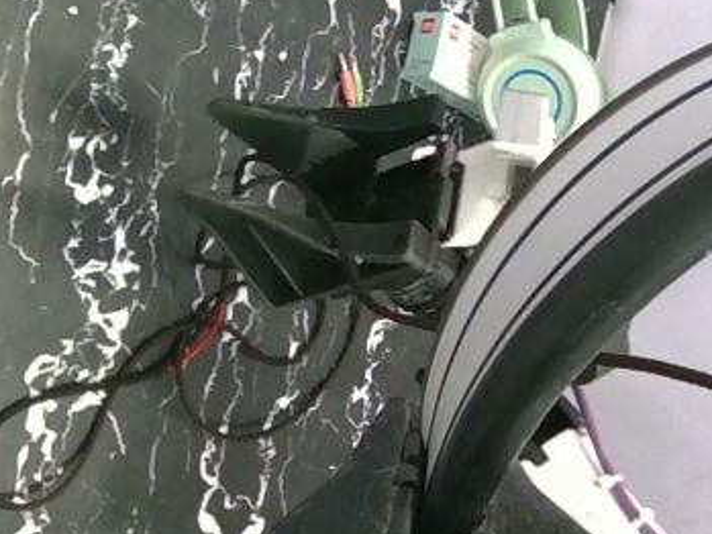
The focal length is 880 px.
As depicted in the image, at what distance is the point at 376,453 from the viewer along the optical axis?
0.366 feet

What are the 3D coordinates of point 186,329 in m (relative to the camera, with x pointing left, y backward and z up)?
(0.111, -0.610, -0.042)

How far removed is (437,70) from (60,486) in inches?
16.16

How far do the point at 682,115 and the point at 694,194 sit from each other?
14mm

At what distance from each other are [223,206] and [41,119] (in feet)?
0.48

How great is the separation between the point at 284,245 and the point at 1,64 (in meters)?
0.19

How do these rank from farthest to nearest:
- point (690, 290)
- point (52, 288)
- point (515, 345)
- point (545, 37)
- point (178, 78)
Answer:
point (690, 290), point (545, 37), point (178, 78), point (52, 288), point (515, 345)

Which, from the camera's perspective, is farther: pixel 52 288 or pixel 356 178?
pixel 52 288

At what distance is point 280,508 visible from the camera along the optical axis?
69.8cm

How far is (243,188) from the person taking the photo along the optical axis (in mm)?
627

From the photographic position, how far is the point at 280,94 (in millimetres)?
641

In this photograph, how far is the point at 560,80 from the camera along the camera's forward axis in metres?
0.69

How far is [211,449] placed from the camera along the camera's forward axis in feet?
2.10

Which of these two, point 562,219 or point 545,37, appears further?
point 545,37

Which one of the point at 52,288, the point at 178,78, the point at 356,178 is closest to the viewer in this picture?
the point at 356,178

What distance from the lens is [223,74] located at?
603mm

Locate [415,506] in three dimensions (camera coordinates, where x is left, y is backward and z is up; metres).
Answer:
(-0.007, -0.097, -0.027)

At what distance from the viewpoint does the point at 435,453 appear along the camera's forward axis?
101 millimetres

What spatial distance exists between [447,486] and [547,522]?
13mm

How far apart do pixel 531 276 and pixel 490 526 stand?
0.090 ft

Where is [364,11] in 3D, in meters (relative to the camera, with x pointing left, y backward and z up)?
(-0.009, -0.687, 0.195)

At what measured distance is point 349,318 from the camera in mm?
722

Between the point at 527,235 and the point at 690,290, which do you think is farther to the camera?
the point at 690,290
